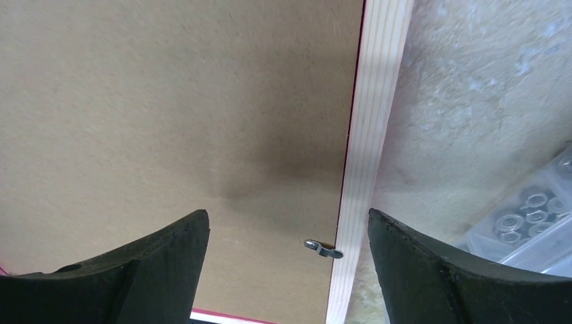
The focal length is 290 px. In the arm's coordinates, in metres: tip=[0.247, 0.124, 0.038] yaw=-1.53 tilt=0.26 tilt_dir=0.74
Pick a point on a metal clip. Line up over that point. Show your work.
Metal clip: pixel (328, 251)
Going straight down, the gripper lands at: (292, 200)
Gap right in the picture ≈ 0.023 m
Gap up in the picture ≈ -0.036 m
Picture right, in the arm's axes = (cos(yaw), sin(yaw)) = (cos(-1.53), sin(-1.53)) = (0.041, -0.999)
Picture up, in the arm's axes = (-sin(yaw), cos(yaw)) = (0.999, 0.041)
Move = gap right × picture right + gap up × picture up = 0.023 × (0.041, -0.999) + (-0.036) × (0.999, 0.041) = (-0.035, -0.024) m
Goal = tip + move = (0.247, 0.124) + (-0.035, -0.024) = (0.212, 0.100) m
Length of the move = √((-0.035)² + (-0.024)²) = 0.042 m
Lined up to begin with (within 0.02 m)? 0.042 ≥ 0.02, so no
